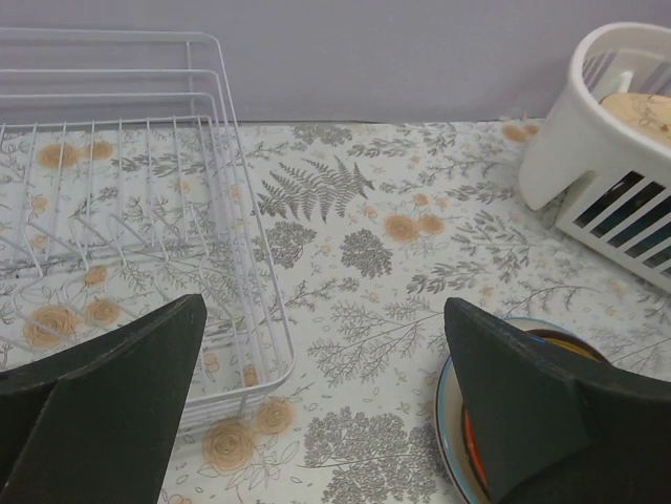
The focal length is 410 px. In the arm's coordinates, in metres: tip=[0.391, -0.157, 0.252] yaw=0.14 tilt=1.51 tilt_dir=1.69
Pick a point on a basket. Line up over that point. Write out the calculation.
Basket: at (613, 168)
Where the gripper would land: (266, 442)
Gap right in the picture ~ 0.319 m
Gap up in the picture ~ 0.245 m
Picture right, in the arm's axes = (cos(yaw), sin(yaw)) = (cos(0.14), sin(0.14)) = (0.990, 0.140)
Picture up, in the arm's axes = (-sin(yaw), cos(yaw)) = (-0.140, 0.990)
Move = gap right * picture right + gap up * picture up = 0.319 * (0.990, 0.140) + 0.245 * (-0.140, 0.990) = (0.282, 0.287) m
Goal = tip + move = (0.391, -0.157) + (0.282, 0.287) = (0.673, 0.130) m
Length of the move = sqrt(0.282**2 + 0.287**2) = 0.402 m
Lined up already (within 0.02 m)? 0.402 >= 0.02, so no
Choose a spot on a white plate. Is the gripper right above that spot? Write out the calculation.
White plate: at (448, 394)
Where the gripper would land: (266, 442)
Gap right in the picture ~ 0.148 m
Gap up in the picture ~ 0.038 m
Picture right, in the arm's axes = (cos(yaw), sin(yaw)) = (cos(0.14), sin(0.14)) = (0.990, 0.140)
Picture up, in the arm's axes = (-sin(yaw), cos(yaw)) = (-0.140, 0.990)
Move = gap right * picture right + gap up * picture up = 0.148 * (0.990, 0.140) + 0.038 * (-0.140, 0.990) = (0.141, 0.058) m
Goal = tip + move = (0.391, -0.157) + (0.141, 0.058) = (0.532, -0.099) m
Length of the move = sqrt(0.141**2 + 0.058**2) = 0.152 m
Lined up (within 0.02 m)? 0.152 >= 0.02, so no
